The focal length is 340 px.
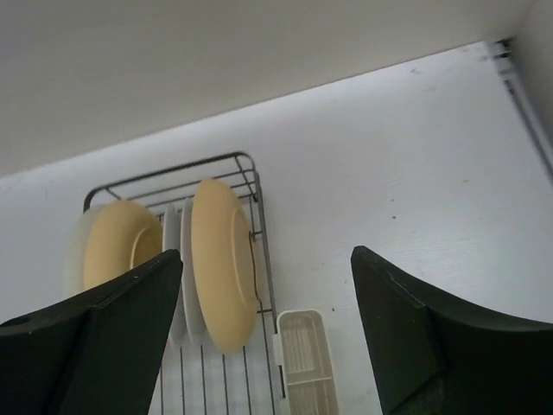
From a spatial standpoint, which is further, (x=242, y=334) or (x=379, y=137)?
(x=379, y=137)

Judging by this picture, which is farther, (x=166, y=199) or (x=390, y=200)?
(x=166, y=199)

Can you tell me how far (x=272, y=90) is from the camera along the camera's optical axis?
0.565m

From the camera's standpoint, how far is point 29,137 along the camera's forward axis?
595 mm

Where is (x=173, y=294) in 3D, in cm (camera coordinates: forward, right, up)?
(13.3, -4.1, -3.3)

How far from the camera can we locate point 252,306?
0.372m

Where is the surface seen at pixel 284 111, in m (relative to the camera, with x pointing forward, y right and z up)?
(0.567, 0.011, 0.163)

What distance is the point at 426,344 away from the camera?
0.242 feet

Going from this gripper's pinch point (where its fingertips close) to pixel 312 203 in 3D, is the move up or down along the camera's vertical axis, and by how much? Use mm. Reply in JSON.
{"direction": "up", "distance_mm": 29}

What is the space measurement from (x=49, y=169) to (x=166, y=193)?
0.273 metres

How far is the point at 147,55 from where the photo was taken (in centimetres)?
47.0

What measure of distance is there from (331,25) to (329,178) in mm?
210

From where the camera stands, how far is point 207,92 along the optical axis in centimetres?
55.4

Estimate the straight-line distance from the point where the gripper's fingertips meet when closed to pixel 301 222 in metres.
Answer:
0.350

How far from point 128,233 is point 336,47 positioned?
38.5 cm

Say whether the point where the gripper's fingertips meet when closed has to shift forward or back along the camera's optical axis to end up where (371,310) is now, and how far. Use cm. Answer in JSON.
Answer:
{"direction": "back", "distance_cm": 3.1}

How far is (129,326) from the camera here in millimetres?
96

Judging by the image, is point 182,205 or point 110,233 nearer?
point 110,233

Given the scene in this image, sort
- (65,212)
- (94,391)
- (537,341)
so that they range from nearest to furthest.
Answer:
(537,341) → (94,391) → (65,212)

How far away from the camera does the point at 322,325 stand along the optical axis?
329 mm

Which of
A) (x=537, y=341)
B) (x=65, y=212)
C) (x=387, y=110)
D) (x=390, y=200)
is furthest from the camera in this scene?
(x=65, y=212)

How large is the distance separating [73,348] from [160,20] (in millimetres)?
454

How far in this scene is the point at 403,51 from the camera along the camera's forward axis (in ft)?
1.709

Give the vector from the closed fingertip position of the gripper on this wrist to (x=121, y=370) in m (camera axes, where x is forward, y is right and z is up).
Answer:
(-0.058, -0.037, -0.024)

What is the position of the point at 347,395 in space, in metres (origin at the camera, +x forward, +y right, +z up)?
(0.414, 0.085, -0.227)

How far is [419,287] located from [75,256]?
1.100ft

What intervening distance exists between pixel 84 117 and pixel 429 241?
571 mm
